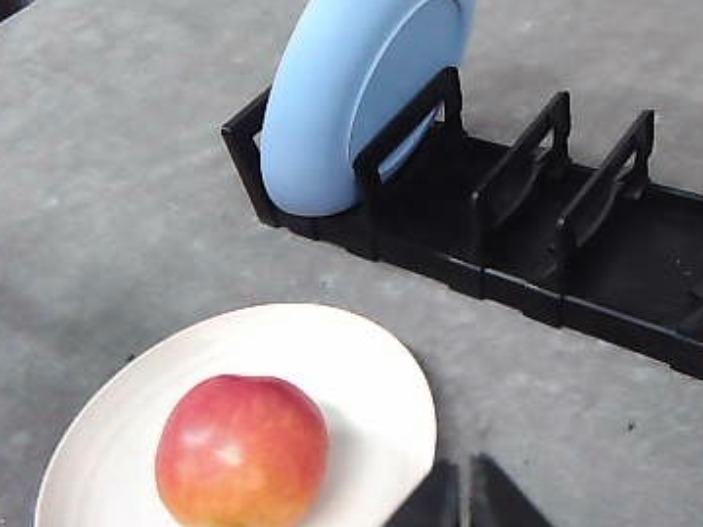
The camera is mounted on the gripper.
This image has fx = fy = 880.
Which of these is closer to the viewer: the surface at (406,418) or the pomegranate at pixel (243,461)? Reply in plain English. Measured from the camera, the closer of the surface at (406,418) and the pomegranate at pixel (243,461) is the pomegranate at pixel (243,461).
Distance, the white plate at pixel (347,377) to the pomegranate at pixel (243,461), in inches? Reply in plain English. The estimated distance from the pomegranate at pixel (243,461) to the white plate at pixel (347,377) is 4.2 inches.
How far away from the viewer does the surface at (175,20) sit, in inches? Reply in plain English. Measured from the camera, the surface at (175,20) is 34.0 inches away.
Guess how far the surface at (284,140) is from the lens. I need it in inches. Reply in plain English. The depth of the surface at (284,140) is 18.5 inches.
